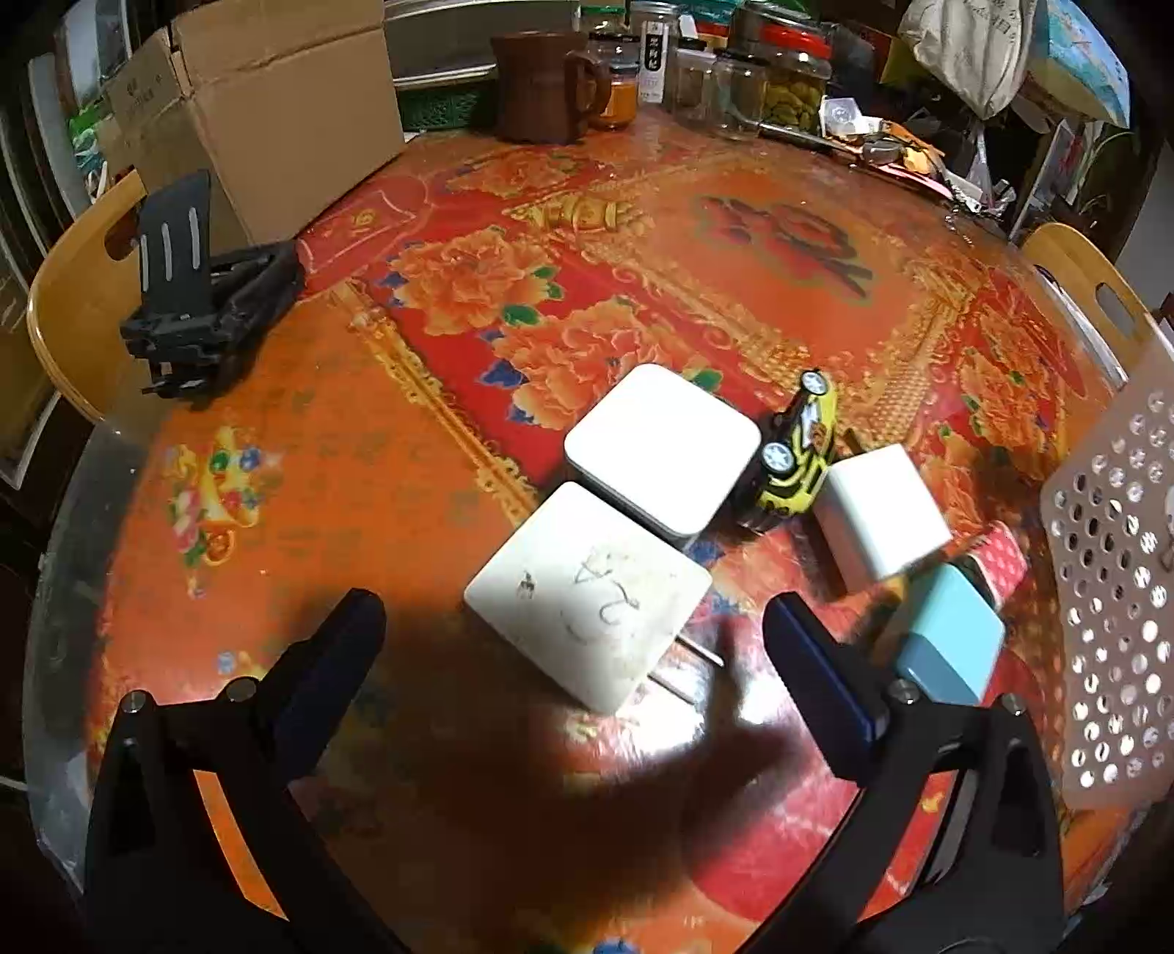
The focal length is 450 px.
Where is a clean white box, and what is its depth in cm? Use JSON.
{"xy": [661, 448], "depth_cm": 13.3}
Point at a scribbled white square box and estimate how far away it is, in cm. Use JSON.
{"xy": [588, 595], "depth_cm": 11.6}
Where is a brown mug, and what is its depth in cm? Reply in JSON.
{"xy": [544, 89], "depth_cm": 30.8}
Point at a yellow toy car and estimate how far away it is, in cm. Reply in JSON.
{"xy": [797, 459], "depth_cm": 13.2}
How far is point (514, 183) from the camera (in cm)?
30.5
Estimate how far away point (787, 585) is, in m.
0.148
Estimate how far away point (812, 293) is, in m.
0.238
